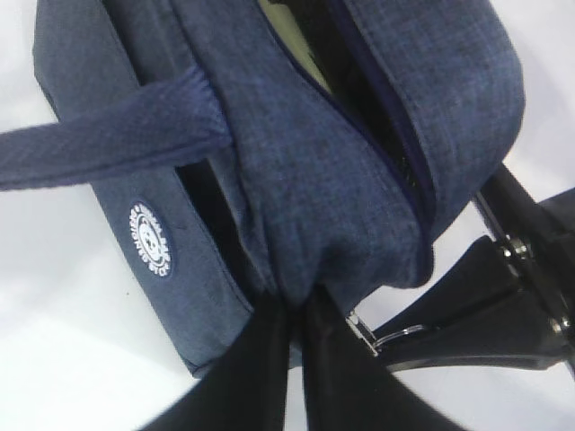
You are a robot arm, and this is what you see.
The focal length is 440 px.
[request] distance from camera to the white emblem located at <151, 237>?
[1] 2.5 inches
[2] 1.2 inches
[3] 5.4 inches
[reply] [3]
[request] distance from camera to the spot at pixel <53, 365>?
[1] 7.7 inches
[2] 14.6 inches
[reply] [1]
[request] distance from camera to the spot at pixel <66, 302>?
[1] 8.2 inches
[2] 15.5 inches
[reply] [1]
[request] distance from camera to the spot at pixel <116, 357>?
[1] 5.2 inches
[2] 8.1 inches
[reply] [2]
[request] distance from camera to the spot at pixel <238, 361>?
[1] 3.2 inches
[2] 5.8 inches
[3] 10.7 inches
[reply] [1]
[request] distance from camera to the spot at pixel <552, 164>?
[1] 10.7 inches
[2] 15.5 inches
[reply] [2]
[request] Guess how far the spot at pixel <270, 197> is from the lens.
[1] 2.0 inches
[2] 3.3 inches
[reply] [2]
[request] Can you tell how far the spot at pixel <252, 154> is from the camera?
[1] 3.2 inches
[2] 1.8 inches
[reply] [1]
